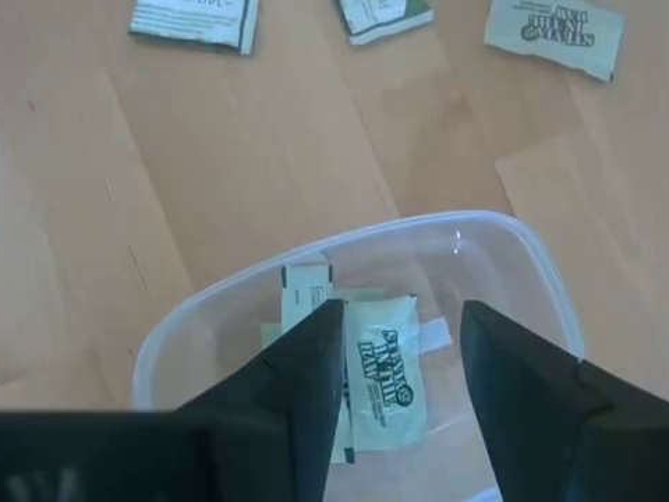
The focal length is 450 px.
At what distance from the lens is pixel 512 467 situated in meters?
0.075

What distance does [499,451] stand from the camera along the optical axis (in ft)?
0.264

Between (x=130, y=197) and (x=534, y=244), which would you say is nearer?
(x=534, y=244)

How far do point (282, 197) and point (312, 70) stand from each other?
5.8cm

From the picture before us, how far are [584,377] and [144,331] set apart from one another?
175 mm

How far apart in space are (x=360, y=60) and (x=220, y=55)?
61 mm

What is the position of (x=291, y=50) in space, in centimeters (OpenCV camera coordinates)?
(-1.9, -8.8, 20.0)

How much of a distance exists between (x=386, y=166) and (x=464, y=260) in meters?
0.053

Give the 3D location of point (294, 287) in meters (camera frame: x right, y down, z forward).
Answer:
(-0.013, 0.013, 0.155)

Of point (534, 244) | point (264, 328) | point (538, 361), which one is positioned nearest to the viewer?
point (538, 361)

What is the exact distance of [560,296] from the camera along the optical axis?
0.151m

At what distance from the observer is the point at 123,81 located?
19.9cm

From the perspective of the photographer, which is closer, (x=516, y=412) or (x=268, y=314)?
(x=516, y=412)

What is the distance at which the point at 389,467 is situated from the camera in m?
0.191

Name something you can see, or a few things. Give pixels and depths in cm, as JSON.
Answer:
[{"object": "bin", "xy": [495, 271], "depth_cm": 19.5}]

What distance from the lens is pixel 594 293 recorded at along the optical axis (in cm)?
19.4

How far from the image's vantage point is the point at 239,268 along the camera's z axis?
196 mm

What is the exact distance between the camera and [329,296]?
0.157m
